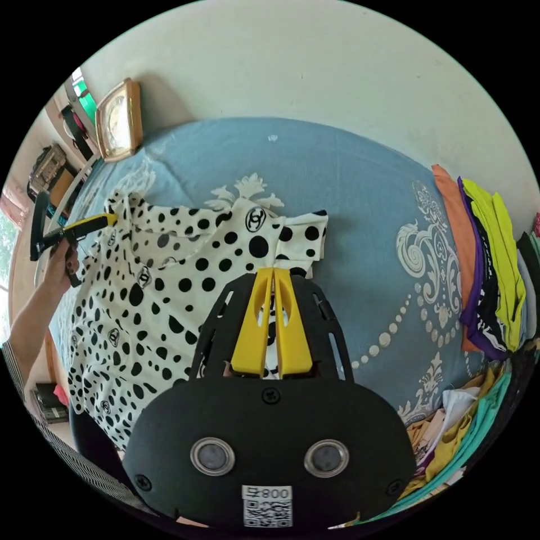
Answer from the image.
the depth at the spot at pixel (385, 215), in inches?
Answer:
~8.8 inches
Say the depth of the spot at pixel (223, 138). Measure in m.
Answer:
~0.302 meters
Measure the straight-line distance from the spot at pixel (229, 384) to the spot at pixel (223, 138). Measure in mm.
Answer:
~476 millimeters
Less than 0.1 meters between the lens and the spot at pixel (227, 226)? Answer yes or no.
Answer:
no
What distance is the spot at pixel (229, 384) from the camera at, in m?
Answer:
~0.047 meters
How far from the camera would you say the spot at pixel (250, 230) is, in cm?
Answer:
~22.1 centimeters
